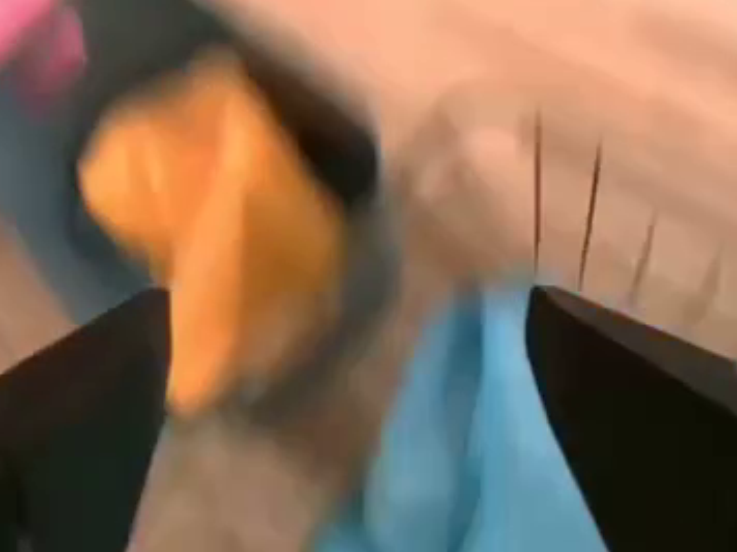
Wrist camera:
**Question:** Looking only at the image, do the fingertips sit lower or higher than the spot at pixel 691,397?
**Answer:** Higher

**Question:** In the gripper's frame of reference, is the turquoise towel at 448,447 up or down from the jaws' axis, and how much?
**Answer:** 13.6 centimetres down

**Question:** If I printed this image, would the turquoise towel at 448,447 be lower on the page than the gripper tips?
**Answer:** Yes

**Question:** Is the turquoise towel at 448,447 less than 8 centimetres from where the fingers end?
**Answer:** No

